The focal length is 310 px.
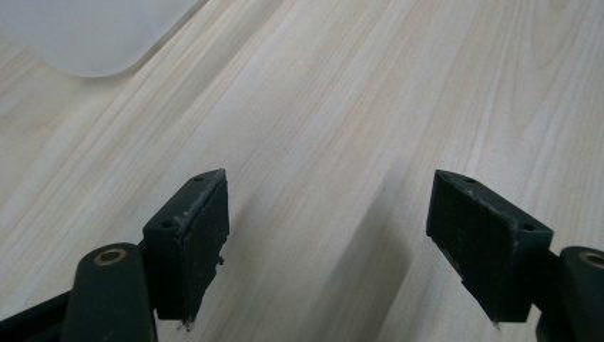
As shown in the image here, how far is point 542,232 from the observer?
6.1 centimetres

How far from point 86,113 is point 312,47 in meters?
0.100

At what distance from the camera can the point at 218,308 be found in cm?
10.2

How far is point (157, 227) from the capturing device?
0.064 metres

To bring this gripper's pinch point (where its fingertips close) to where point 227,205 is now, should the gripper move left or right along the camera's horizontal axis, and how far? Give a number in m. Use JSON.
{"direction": "left", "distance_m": 0.033}

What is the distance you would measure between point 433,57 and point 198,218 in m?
0.131

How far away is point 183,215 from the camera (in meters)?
0.068

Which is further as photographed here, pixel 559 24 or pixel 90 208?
pixel 559 24

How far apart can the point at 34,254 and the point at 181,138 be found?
6.3 centimetres

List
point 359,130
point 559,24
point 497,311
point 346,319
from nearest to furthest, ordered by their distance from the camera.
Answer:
point 497,311 < point 346,319 < point 359,130 < point 559,24

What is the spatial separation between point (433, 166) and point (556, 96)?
0.073 metres

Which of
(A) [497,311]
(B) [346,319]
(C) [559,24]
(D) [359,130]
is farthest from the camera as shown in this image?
(C) [559,24]

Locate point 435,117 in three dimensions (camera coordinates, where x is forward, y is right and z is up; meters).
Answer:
(0.133, 0.058, 0.023)

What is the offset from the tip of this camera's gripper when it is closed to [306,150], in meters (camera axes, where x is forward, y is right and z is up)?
(0.012, -0.008, 0.015)

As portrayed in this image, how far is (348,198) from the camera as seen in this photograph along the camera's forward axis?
4.65 inches

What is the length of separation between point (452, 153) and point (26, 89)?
0.179 meters

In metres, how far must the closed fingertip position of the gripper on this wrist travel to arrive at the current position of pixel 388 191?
0.025

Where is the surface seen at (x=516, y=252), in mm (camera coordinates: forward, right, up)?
(62, 44, -17)

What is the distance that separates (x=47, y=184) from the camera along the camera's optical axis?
0.373ft

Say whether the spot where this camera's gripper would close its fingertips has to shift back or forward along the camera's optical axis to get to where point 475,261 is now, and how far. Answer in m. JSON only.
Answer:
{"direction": "back", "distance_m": 0.039}

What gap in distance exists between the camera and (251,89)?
133mm

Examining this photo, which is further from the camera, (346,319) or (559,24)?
(559,24)

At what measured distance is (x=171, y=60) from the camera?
136 millimetres

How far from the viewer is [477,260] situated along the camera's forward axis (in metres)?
0.073

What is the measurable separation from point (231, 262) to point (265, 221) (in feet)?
0.061

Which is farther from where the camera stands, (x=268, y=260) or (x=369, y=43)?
(x=369, y=43)

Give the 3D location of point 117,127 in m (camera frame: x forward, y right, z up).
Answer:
(0.123, -0.074, 0.017)
